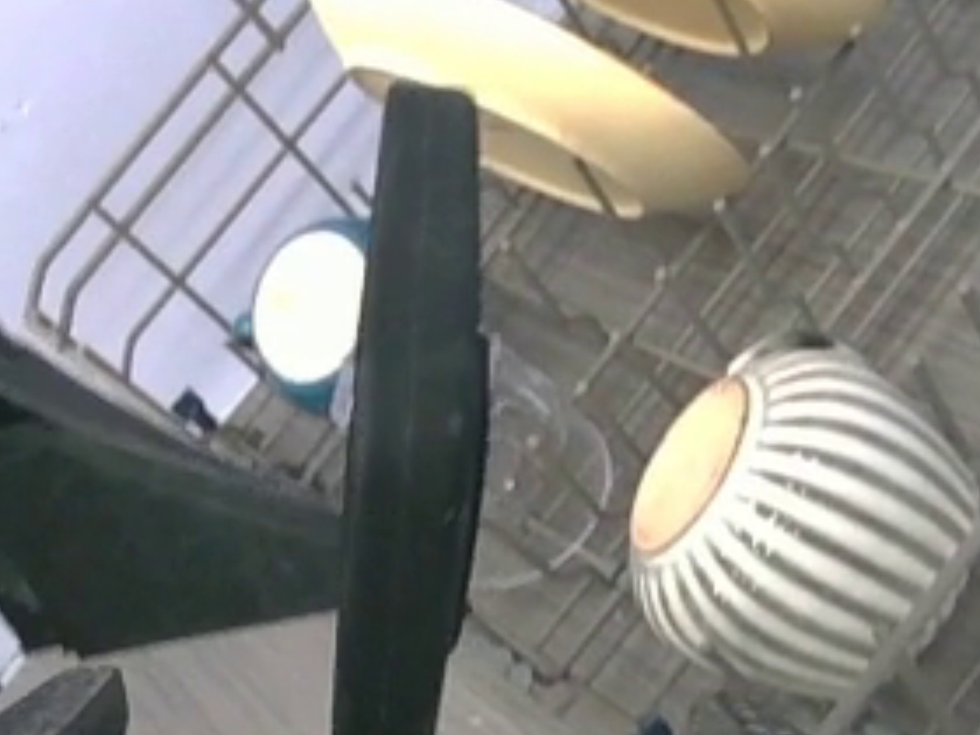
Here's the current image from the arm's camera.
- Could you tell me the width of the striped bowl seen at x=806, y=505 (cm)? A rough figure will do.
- 9cm.
